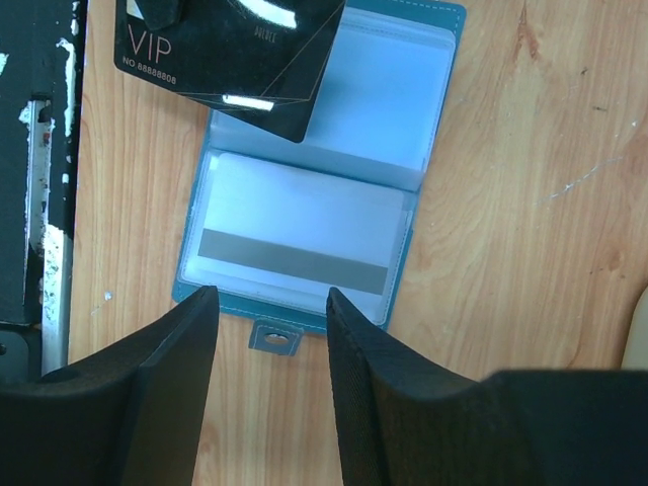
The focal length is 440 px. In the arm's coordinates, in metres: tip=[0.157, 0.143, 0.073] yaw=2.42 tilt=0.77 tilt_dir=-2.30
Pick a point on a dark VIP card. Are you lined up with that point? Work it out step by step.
Dark VIP card: pixel (237, 58)
Going straight down, the gripper lands at: (272, 273)
Gap right in the image ≈ -0.012 m
Gap up in the image ≈ 0.084 m
Image right, in the arm's axes = (cos(yaw), sin(yaw)) = (cos(2.42), sin(2.42)) = (-0.751, 0.661)
Image up, in the arm's axes = (-sin(yaw), cos(yaw)) = (-0.661, -0.751)
Move = gap right × image right + gap up × image up = -0.012 × (-0.751, 0.661) + 0.084 × (-0.661, -0.751) = (-0.047, -0.071) m
Target = tip + move = (0.157, 0.143) + (-0.047, -0.071) = (0.110, 0.072) m
Distance to move = √((-0.047)² + (-0.071)²) = 0.085 m
Lined up (within 0.02 m)? 0.085 ≥ 0.02, so no
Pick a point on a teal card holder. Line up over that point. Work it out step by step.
Teal card holder: pixel (303, 208)
Going straight down, the gripper lands at: (272, 273)
Gap right in the image ≈ 0.014 m
Gap up in the image ≈ 0.030 m
Image right, in the arm's axes = (cos(yaw), sin(yaw)) = (cos(2.42), sin(2.42)) = (-0.751, 0.661)
Image up, in the arm's axes = (-sin(yaw), cos(yaw)) = (-0.661, -0.751)
Move = gap right × image right + gap up × image up = 0.014 × (-0.751, 0.661) + 0.030 × (-0.661, -0.751) = (-0.030, -0.013) m
Target = tip + move = (0.157, 0.143) + (-0.030, -0.013) = (0.127, 0.130) m
Distance to move = √((-0.030)² + (-0.013)²) = 0.033 m
Lined up before the move (within 0.02 m)? 0.033 ≥ 0.02, so no
